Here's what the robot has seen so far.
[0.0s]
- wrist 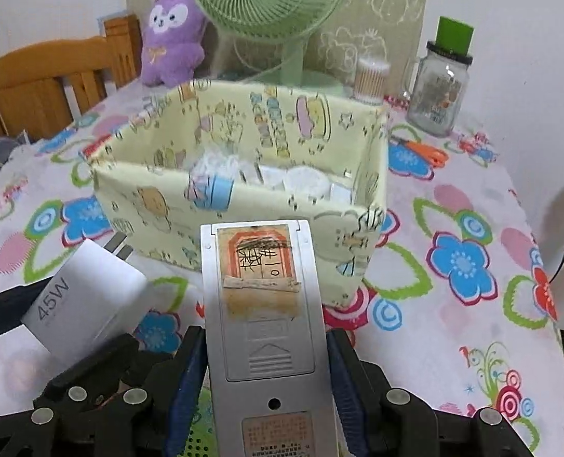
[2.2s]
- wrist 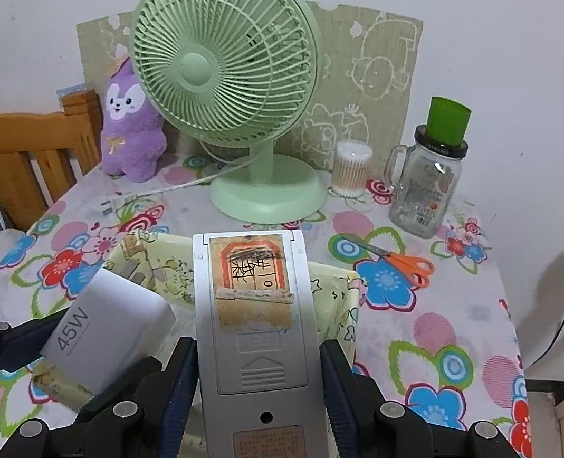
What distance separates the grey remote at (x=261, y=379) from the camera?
approx. 10 cm
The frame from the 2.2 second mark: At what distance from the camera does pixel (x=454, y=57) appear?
approx. 39 cm
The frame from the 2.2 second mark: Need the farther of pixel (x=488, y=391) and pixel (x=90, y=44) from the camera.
pixel (x=90, y=44)
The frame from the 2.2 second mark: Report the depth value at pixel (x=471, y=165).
approx. 49 cm
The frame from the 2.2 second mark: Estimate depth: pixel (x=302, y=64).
approx. 27 cm
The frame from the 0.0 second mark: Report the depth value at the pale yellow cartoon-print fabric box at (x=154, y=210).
approx. 20 cm
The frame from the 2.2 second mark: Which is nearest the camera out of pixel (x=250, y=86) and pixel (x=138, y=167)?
pixel (x=250, y=86)
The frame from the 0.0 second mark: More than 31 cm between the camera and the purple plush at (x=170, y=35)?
yes
